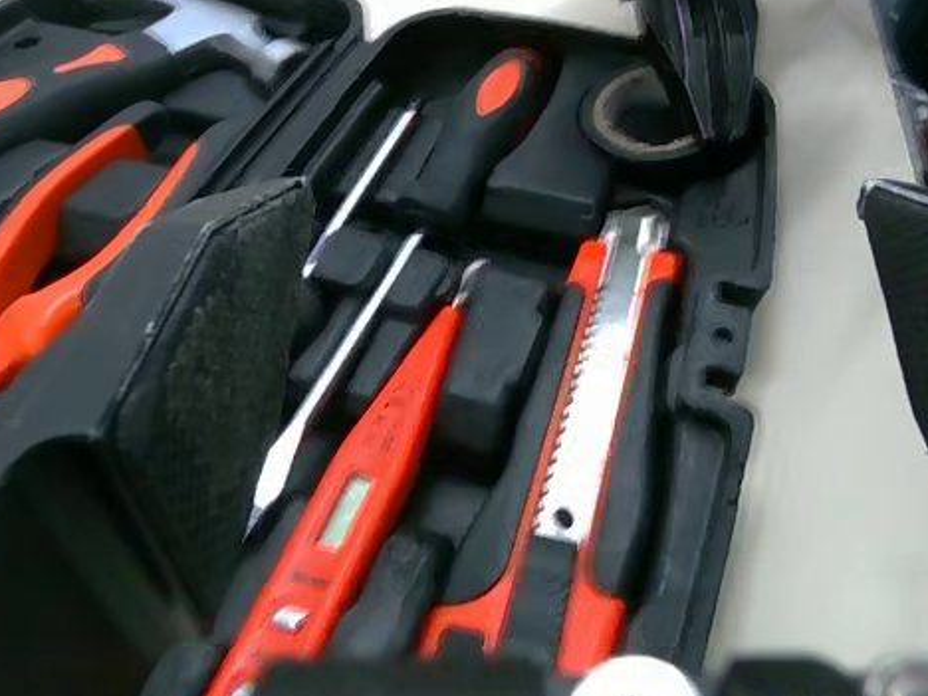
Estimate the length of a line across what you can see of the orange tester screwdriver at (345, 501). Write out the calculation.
Real span ≈ 1.9 cm
Edges: (317, 486), (392, 527)
Apparent span = √((392 − 317)² + (527 − 486)²) = 85 px
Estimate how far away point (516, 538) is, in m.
0.162
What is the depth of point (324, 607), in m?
0.151
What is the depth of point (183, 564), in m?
0.064
